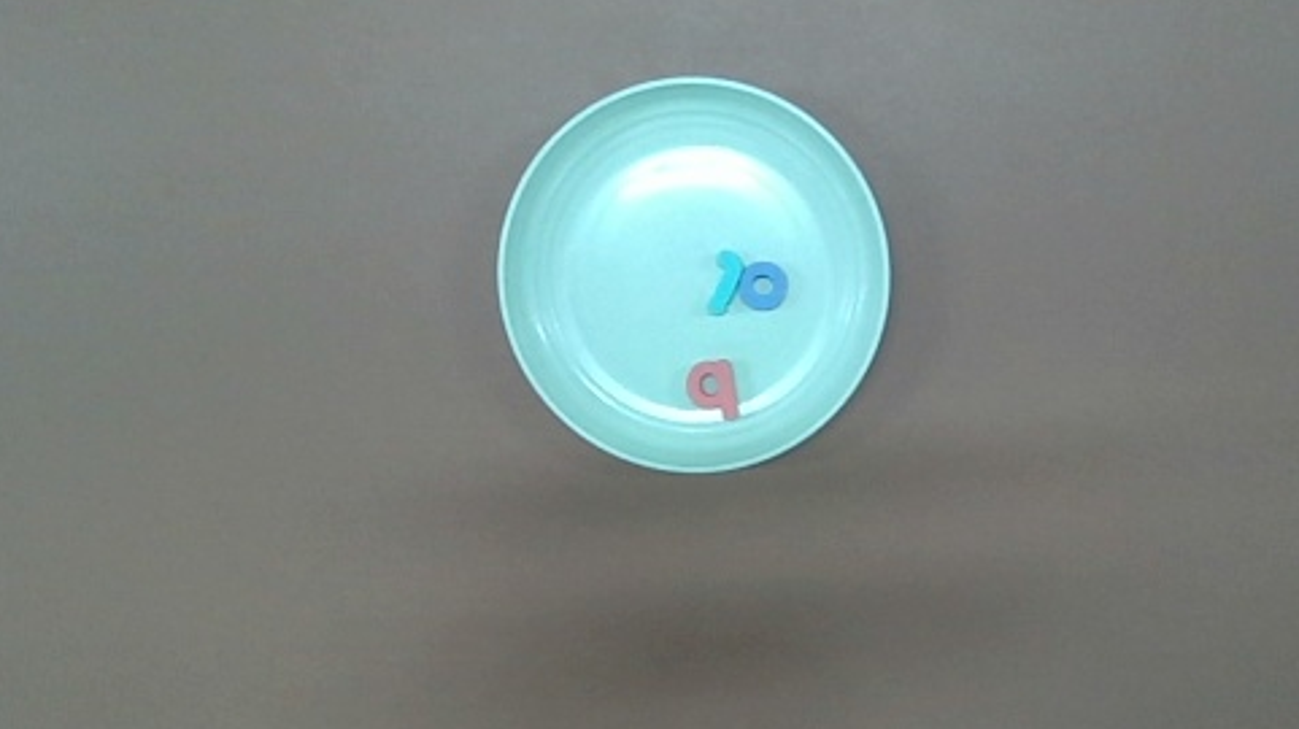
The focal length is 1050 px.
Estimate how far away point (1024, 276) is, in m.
0.55
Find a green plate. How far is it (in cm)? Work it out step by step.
Pixel: (695, 255)
Edge pixels: (692, 79), (692, 471)
Size in pixels = 471 - 79 = 392 px
Real size ≈ 19.7 cm
Distance from the camera = focal length · real size / size in pixels = 1050 · 19.7 / 392 = 52.8 cm
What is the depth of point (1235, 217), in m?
0.54
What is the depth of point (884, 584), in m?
0.58
